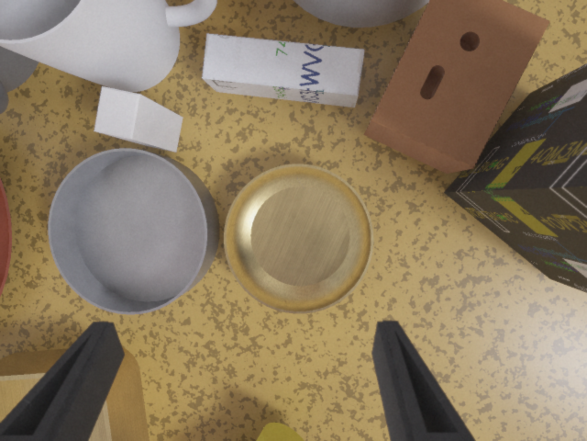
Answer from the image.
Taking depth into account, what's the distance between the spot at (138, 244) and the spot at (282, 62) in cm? 13.6 cm
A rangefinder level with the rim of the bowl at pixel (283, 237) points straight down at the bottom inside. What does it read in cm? 1.6 cm
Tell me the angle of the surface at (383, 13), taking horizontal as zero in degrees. 90°
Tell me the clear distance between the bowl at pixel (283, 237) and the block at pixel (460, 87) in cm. 2.9 cm
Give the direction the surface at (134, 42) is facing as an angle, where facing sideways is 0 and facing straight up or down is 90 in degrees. 3°
